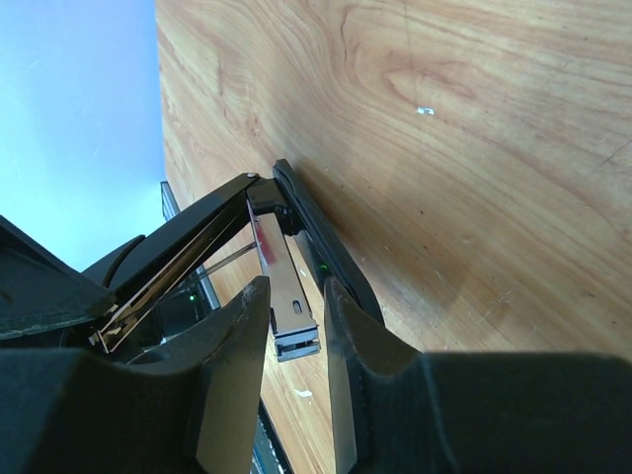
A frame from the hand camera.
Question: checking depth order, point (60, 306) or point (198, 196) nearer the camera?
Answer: point (60, 306)

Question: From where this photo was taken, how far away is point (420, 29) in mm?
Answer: about 146 millimetres

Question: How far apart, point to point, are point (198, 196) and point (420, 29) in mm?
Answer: about 421 millimetres

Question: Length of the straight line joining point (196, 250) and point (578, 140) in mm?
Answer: about 168 millimetres

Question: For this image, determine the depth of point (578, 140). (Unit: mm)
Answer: about 105 millimetres

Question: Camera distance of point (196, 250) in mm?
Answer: about 200 millimetres

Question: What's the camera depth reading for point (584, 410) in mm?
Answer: about 31 millimetres

